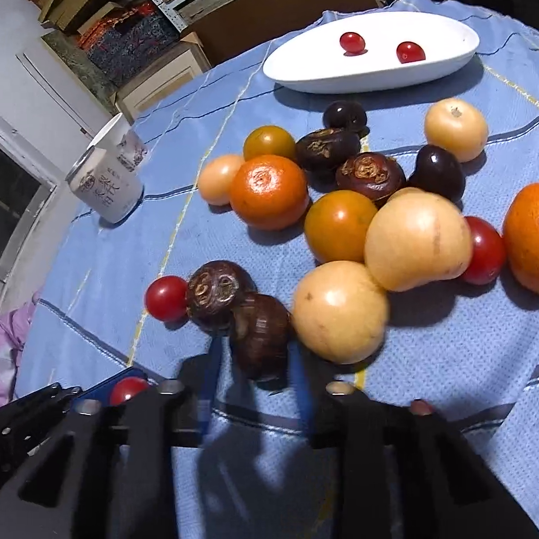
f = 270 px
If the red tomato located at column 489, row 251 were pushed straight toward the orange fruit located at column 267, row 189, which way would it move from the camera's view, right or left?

left

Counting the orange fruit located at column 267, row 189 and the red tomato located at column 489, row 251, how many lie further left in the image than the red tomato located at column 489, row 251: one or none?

one

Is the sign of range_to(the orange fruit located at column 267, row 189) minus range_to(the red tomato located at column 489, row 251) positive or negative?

positive

